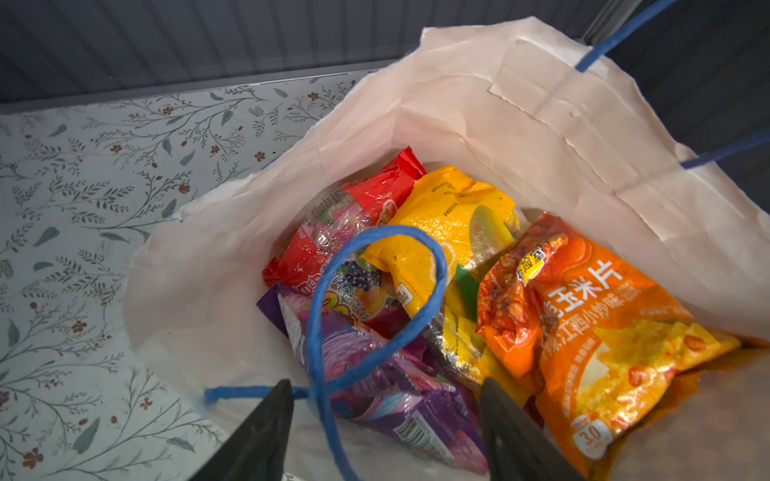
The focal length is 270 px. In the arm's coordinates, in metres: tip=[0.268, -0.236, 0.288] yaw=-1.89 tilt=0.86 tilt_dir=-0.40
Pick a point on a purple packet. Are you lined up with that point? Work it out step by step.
Purple packet: at (399, 401)
Where the gripper would land if lowered vertically: (361, 370)
Error right in the picture ≈ 0.016 m
Error up in the picture ≈ -0.010 m
Picture right, in the arm's axes = (cos(yaw), sin(yaw)) = (cos(-1.89), sin(-1.89)) = (-0.314, -0.949)
Picture up, in the arm's axes = (-sin(yaw), cos(yaw)) = (0.949, -0.314)
Move = error right × picture right + error up × picture up = 0.016 × (-0.314, -0.949) + (-0.010) × (0.949, -0.314) = (-0.015, -0.012) m
Target = tip + move = (0.268, -0.236) + (-0.015, -0.012) = (0.253, -0.248) m
Length of the move = √((-0.015)² + (-0.012)²) = 0.019 m
Lined up (within 0.02 m)? 0.019 < 0.02, so yes
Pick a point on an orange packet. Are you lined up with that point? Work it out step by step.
Orange packet: at (576, 316)
Where the gripper would land if lowered vertically: (361, 370)
Error right in the picture ≈ 0.130 m
Error up in the picture ≈ 0.034 m
Picture right, in the arm's axes = (cos(yaw), sin(yaw)) = (cos(-1.89), sin(-1.89)) = (-0.314, -0.949)
Picture up, in the arm's axes = (-sin(yaw), cos(yaw)) = (0.949, -0.314)
Move = error right × picture right + error up × picture up = 0.130 × (-0.314, -0.949) + 0.034 × (0.949, -0.314) = (-0.009, -0.134) m
Target = tip + move = (0.268, -0.236) + (-0.009, -0.134) = (0.259, -0.370) m
Length of the move = √((-0.009)² + (-0.134)²) = 0.134 m
Lined up (within 0.02 m)? 0.134 ≥ 0.02, so no
